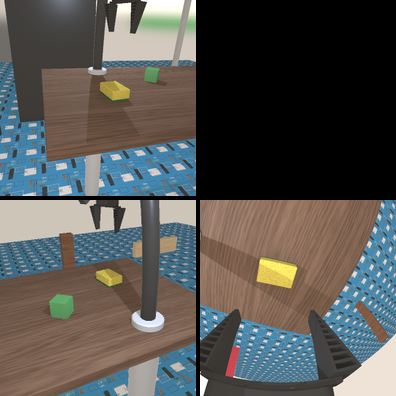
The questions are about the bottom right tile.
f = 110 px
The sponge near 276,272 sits 266mm from the camera.
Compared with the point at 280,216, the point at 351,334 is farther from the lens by 1761mm.
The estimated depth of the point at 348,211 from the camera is 232mm.
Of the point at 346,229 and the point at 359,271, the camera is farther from the point at 359,271.
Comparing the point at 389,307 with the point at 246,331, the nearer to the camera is the point at 246,331.
